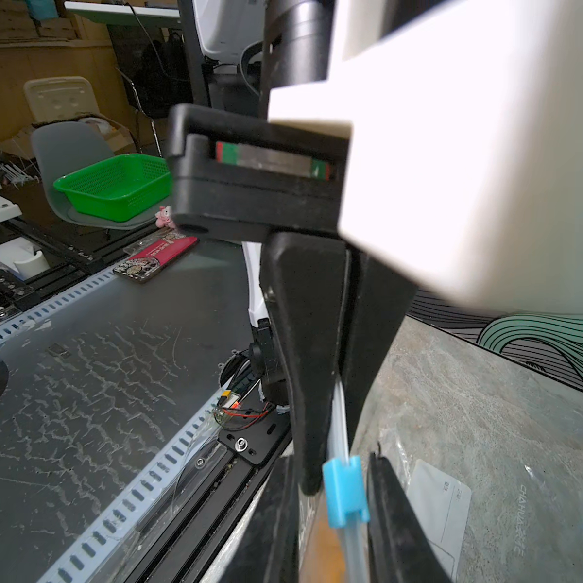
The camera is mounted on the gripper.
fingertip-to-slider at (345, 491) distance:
0.007 m.
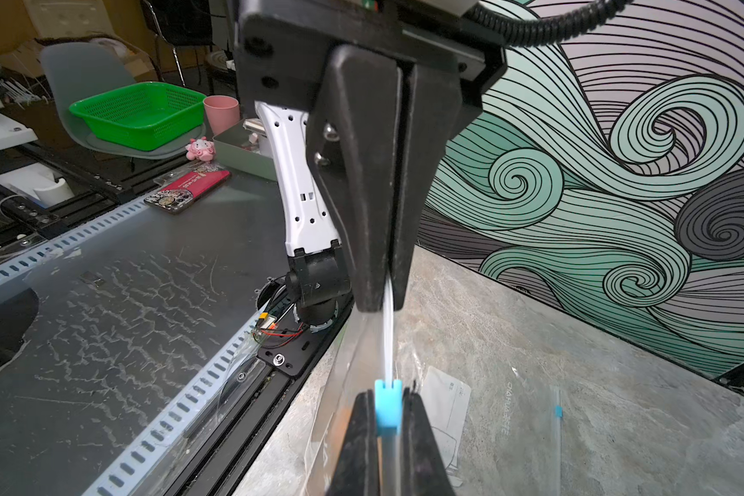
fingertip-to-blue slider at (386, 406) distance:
0.008 m.
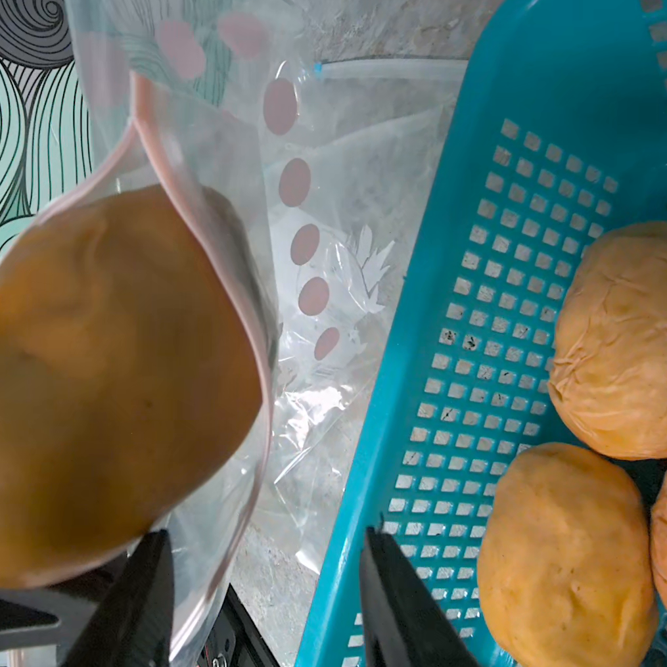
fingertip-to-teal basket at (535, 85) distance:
0.201 m.
